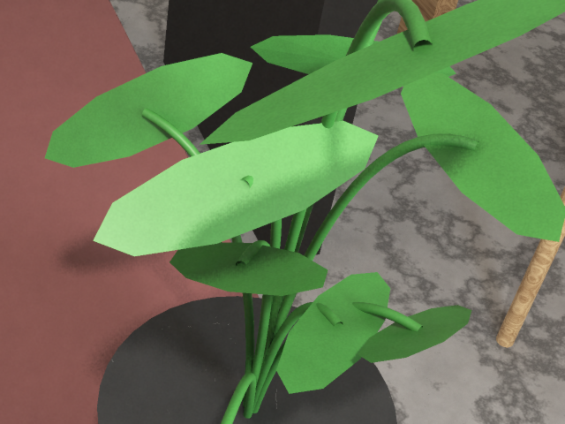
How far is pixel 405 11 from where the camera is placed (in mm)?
209

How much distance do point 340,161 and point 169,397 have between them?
0.19m

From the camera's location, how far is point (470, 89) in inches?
81.12

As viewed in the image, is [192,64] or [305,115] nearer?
[305,115]

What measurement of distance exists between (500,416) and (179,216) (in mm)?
1214

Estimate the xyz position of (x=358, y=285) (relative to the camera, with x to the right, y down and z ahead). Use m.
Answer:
(0.030, 0.029, 0.390)

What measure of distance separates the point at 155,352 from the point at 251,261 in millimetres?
167

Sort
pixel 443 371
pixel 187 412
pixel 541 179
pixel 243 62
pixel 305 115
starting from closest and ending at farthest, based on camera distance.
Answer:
pixel 305 115 → pixel 541 179 → pixel 243 62 → pixel 187 412 → pixel 443 371

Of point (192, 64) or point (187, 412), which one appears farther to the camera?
point (187, 412)

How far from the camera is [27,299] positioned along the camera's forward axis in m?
0.65

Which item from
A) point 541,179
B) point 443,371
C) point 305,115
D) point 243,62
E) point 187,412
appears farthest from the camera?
point 443,371

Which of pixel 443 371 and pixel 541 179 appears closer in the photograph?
pixel 541 179

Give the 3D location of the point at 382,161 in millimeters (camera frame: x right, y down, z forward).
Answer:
(35, -18, 340)

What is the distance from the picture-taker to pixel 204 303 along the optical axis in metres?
0.50

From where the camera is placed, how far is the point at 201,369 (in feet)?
1.54

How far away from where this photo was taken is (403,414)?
1393 mm

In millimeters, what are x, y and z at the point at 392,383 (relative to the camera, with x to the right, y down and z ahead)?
(161, 251, 1432)

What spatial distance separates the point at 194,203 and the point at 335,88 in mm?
107

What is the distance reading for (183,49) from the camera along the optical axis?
1824 mm

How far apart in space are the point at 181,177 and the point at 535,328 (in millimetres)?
1355

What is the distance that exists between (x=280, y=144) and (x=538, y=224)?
8.2 centimetres

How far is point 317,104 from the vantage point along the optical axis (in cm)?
19.2

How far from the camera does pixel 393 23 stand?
87.28 inches
